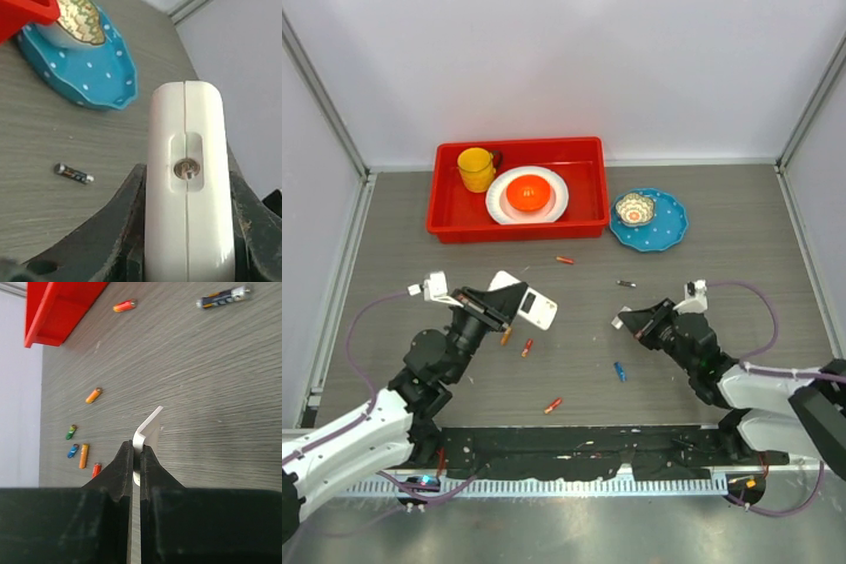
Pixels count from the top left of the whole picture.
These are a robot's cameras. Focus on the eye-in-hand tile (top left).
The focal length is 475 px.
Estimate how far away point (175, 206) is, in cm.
8.7
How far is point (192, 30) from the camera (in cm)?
98.7
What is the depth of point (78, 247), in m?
0.081
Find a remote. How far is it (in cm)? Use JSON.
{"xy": [188, 114], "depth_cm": 10.0}
